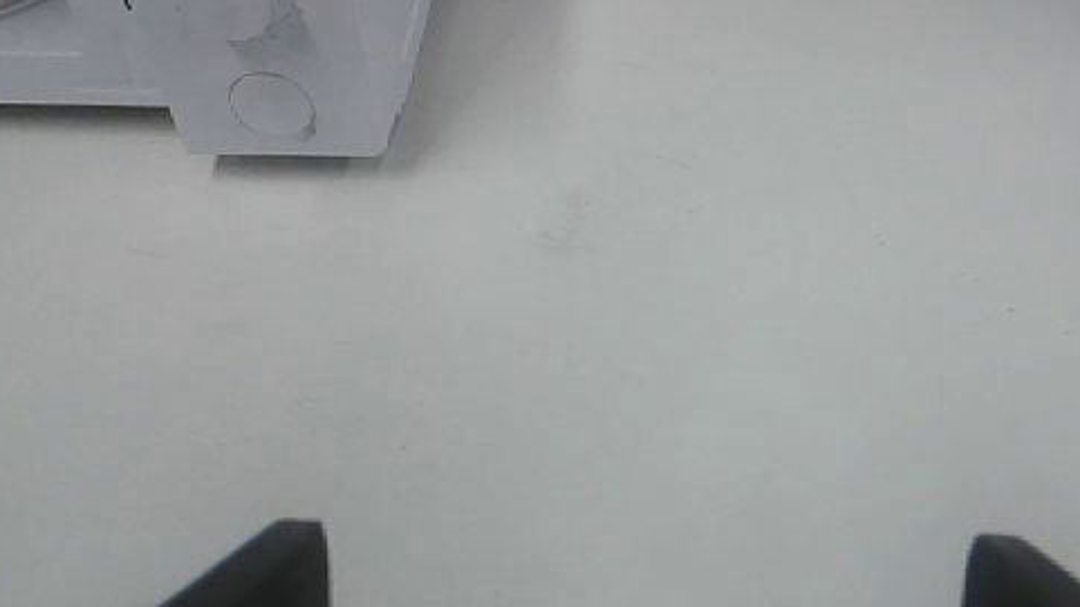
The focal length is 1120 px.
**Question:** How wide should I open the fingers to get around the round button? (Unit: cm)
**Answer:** 3.6

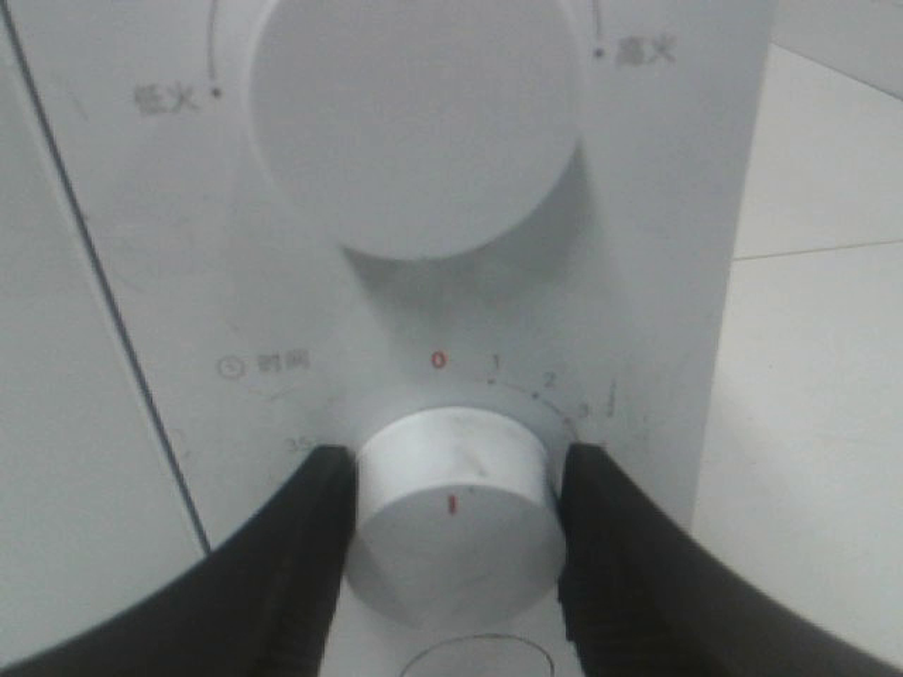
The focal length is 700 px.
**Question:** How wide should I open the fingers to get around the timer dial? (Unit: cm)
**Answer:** 3.1

